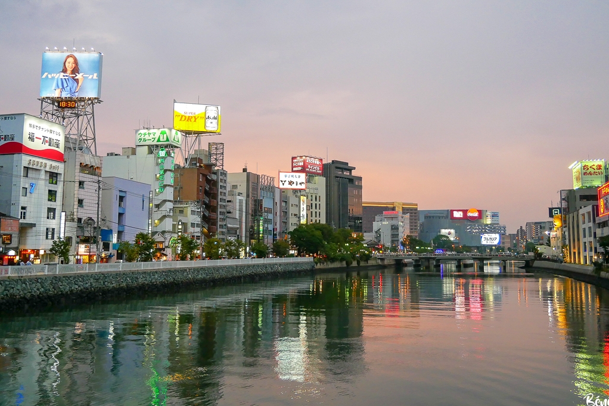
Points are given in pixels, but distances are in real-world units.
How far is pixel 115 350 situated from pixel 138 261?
4405 cm

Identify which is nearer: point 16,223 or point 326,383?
point 326,383

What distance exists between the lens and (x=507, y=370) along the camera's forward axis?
20725 millimetres

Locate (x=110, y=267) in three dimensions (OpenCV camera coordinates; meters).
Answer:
(-18.69, 6.27, 49.99)

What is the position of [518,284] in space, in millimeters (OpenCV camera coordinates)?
(32360, 12285, 77964)

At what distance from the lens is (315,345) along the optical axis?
2598cm

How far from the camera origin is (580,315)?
38.6 m

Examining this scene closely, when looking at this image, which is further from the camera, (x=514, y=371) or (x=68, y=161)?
(x=68, y=161)

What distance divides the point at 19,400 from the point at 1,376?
3613mm

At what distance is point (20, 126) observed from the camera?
54438 mm

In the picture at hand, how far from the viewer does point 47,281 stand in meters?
40.8

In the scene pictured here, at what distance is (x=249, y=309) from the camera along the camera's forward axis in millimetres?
42008

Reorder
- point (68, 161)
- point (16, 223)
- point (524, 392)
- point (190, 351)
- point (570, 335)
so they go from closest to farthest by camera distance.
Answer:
point (524, 392) < point (190, 351) < point (570, 335) < point (16, 223) < point (68, 161)

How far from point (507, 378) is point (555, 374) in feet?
7.35

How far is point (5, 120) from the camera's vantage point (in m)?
55.0

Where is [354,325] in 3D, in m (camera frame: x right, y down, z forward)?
(3.24, 7.90, 33.19)

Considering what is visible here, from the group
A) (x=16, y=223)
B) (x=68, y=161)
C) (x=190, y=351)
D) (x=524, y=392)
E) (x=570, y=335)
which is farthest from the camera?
(x=68, y=161)

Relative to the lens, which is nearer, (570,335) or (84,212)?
(570,335)

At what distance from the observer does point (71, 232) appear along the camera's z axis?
62845 millimetres

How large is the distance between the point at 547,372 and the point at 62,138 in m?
56.7

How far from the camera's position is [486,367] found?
837 inches

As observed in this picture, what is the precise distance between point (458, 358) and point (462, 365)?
1.38 m

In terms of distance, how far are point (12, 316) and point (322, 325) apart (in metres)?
20.9
